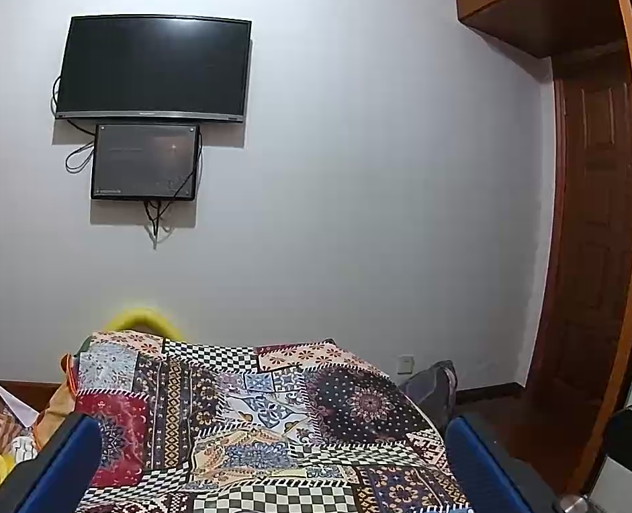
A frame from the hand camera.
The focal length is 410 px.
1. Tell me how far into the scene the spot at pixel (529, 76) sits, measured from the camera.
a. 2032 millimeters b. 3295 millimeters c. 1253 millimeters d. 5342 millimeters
a.
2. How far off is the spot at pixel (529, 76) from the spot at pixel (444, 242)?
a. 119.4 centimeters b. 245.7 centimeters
a.
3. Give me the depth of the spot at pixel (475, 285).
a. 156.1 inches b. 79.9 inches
b.
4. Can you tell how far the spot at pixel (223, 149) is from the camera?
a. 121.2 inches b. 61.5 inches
b.
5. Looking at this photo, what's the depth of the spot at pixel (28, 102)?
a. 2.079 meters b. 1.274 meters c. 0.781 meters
b.
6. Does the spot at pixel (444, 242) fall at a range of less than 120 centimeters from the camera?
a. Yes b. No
b.
